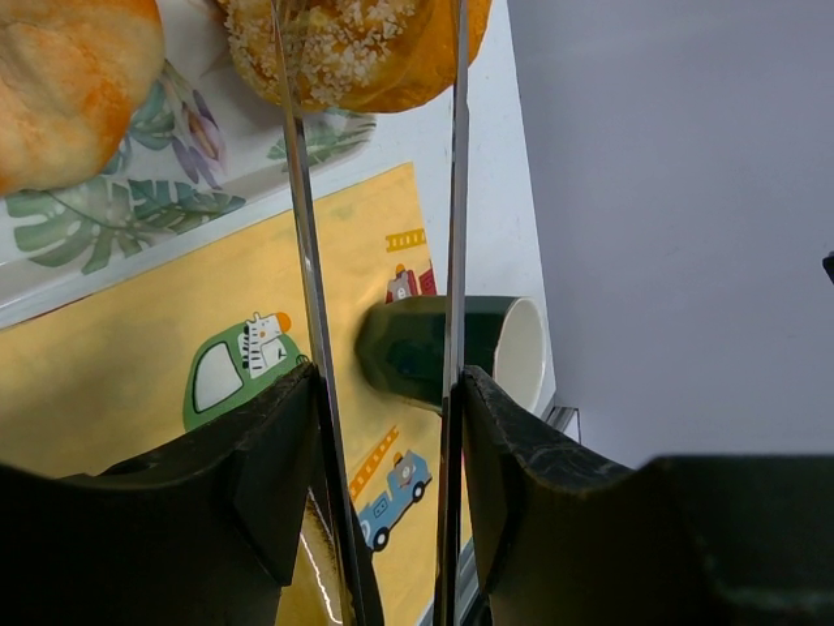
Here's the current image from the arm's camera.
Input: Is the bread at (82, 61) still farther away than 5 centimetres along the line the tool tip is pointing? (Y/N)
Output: Y.
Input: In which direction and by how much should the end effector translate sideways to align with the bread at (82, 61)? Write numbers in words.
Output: Left by ten centimetres.
